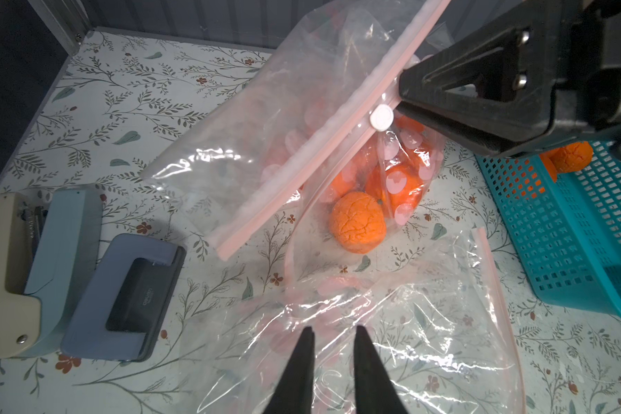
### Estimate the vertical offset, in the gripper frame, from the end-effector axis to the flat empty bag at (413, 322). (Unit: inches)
6.3 down

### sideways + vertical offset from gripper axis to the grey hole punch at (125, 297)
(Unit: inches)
7.9 left, then 3.5 down

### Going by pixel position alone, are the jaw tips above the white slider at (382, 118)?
no

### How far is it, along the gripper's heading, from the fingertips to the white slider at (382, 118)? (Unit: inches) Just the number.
3.3

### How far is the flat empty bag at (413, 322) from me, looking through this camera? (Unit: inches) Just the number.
11.2

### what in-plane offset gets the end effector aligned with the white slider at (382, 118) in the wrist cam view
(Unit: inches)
1.2 right, then 2.7 up

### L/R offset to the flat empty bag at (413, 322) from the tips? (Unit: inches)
3.9 right

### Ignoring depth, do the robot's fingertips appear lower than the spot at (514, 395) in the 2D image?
no

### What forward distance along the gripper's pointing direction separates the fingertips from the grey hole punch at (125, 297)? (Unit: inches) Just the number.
4.0

